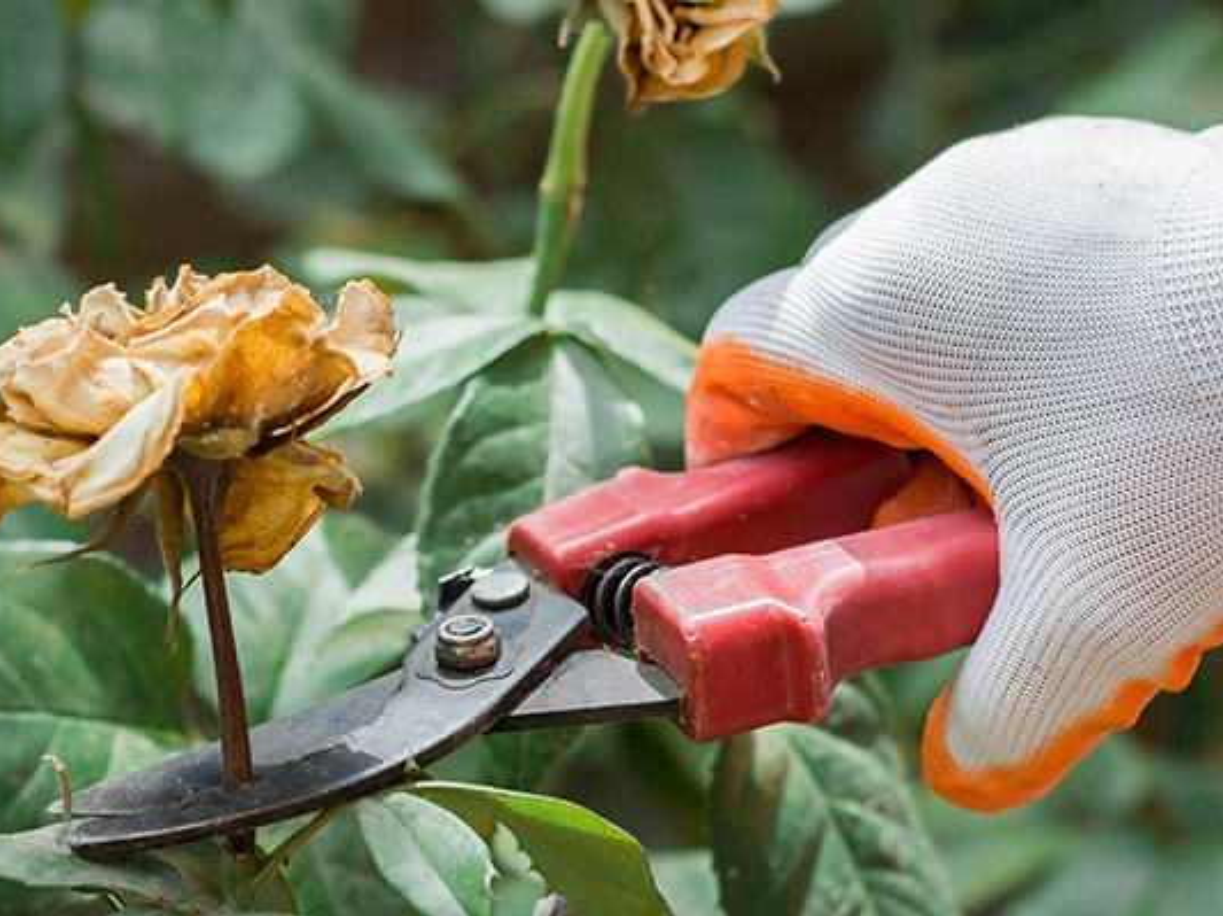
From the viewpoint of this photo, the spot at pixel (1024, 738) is 0.455m away.
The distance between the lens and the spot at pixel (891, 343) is 0.464m.
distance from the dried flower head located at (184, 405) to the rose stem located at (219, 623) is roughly 0.040m
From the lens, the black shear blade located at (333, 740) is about 0.423m away.
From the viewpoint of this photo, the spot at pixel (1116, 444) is 0.451m away.
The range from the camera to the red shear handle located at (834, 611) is 0.432m.
